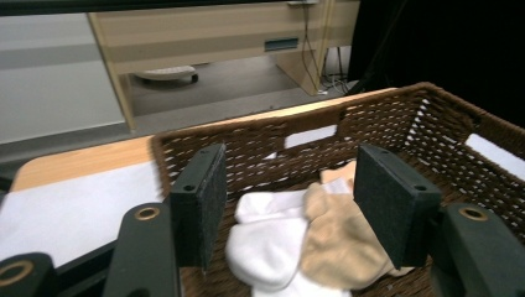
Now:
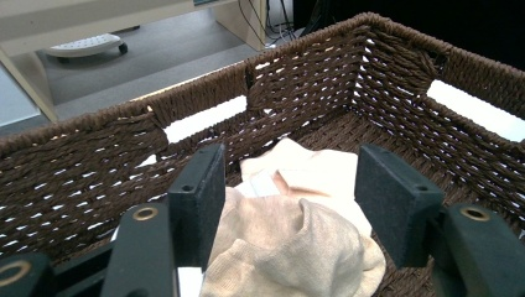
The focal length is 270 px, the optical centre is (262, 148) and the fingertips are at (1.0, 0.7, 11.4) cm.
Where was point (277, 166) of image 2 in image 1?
[349, 177]
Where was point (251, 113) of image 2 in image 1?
[337, 137]
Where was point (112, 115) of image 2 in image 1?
[265, 123]
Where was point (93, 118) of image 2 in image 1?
[256, 122]
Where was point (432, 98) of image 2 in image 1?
[470, 146]
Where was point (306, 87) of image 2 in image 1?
[375, 126]
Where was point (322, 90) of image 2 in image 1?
[385, 131]
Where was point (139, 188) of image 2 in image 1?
[260, 173]
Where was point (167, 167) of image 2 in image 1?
[280, 163]
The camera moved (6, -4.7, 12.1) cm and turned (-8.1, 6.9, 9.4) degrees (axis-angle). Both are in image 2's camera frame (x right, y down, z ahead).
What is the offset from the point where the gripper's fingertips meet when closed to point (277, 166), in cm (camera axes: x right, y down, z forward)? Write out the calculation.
Match in image 1: (349, 177)
Lens distortion: small
With the camera's turn undone = (349, 177) rotated by (8.1, -6.9, -9.4) degrees = (315, 127)
Shift in y = 127 - 166 = -39 px
Pixels from centre = 127 - 148 = -21 px
Depth = (focal length · move down - pixels from centre · move ahead) / shift = (270 · (-4.7) - (-21) · 12.1) / (-39) = (-1269 - (-254.1)) / (-39) = -1014.9 / (-39) = 26.0 cm
Right of the camera = (x - centre x) · depth / focal length = (277 - 262) · 26.0 / 270 = 1.4 cm
Down from the camera = (y - centre y) · depth / focal length = (166 - 148) · 26.0 / 270 = 1.7 cm
From the fingertips = (right, down, depth) - fingertips = (1.4, 1.7, 26.0) - (1.0, 0.7, 11.4) = (0.4, 1.0, 14.6) cm
Would the fingertips close on that exact spot? no
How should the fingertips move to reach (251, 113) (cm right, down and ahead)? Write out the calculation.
Match in image 1: (337, 137)
Lens distortion: small
With the camera's turn undone = (337, 137) rotated by (8.1, -6.9, -9.4) degrees = (298, 90)
Shift in x = 298 - 251 = 47 px
Pixels from centre = 298 - 262 = 36 px
Depth = (focal length · move right - pixels from centre · move ahead) / shift = (270 · 6 - 36 · 12.1) / 47 = (1620 - 435.6) / 47 = 1184.4 / 47 = 25.2 cm
Right of the camera = (x - centre x) · depth / focal length = (251 - 262) · 25.2 / 270 = -1.0 cm
Down from the camera = (y - centre y) · depth / focal length = (113 - 148) · 25.2 / 270 = -3.3 cm
From the fingertips = (right, down, depth) - fingertips = (-1.0, -3.3, 25.2) - (1.0, 0.7, 11.4) = (-2.0, -4.0, 13.8) cm
Would the fingertips close on that exact spot? no
